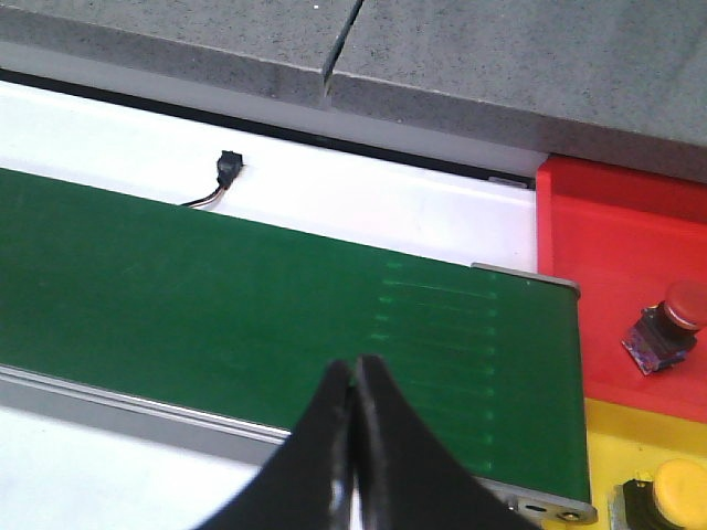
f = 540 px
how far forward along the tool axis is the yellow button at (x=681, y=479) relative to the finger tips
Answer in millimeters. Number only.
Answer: 145
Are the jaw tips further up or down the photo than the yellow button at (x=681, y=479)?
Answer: up
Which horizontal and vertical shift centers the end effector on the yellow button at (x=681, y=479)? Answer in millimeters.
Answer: 180 to the right, 155 down
